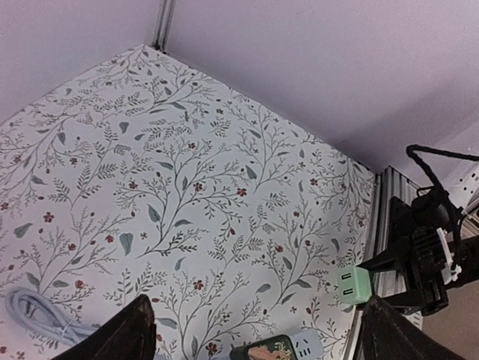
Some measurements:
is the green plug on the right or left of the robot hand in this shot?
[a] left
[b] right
b
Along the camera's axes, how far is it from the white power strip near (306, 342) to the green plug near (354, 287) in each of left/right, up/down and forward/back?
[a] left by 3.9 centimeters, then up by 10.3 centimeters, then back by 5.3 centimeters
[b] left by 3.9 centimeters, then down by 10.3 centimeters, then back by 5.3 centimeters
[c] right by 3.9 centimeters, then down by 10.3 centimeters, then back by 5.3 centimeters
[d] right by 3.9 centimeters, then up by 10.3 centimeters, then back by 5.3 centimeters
d
